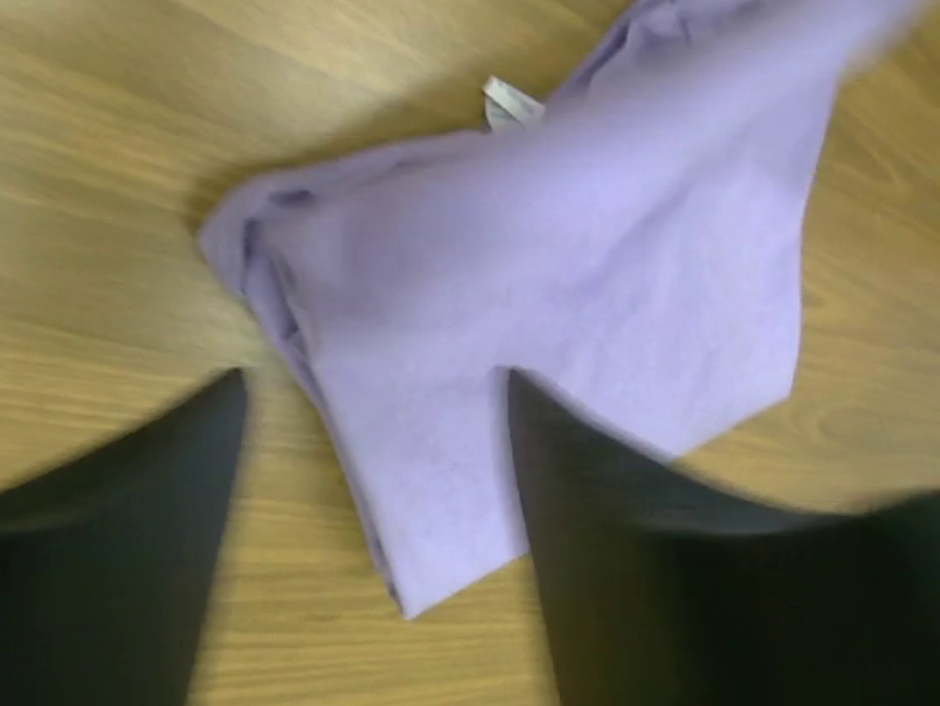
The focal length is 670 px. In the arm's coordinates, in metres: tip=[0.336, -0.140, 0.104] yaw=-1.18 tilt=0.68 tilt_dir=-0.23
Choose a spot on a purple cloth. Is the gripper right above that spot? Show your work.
Purple cloth: pixel (606, 248)
Going straight down, the gripper lands at: (299, 301)
Gap right in the picture ≈ 0.119 m
Gap up in the picture ≈ 0.001 m
Picture right, in the arm's axes = (cos(yaw), sin(yaw)) = (cos(-1.18), sin(-1.18)) = (0.381, -0.925)
Picture up, in the arm's axes = (-sin(yaw), cos(yaw)) = (0.925, 0.381)
Move = gap right × picture right + gap up × picture up = 0.119 × (0.381, -0.925) + 0.001 × (0.925, 0.381) = (0.046, -0.110) m
Target = tip + move = (0.336, -0.140) + (0.046, -0.110) = (0.382, -0.250) m
Distance to move = √(0.046² + (-0.110)²) = 0.119 m
Lined up (within 0.02 m)? 0.119 ≥ 0.02, so no
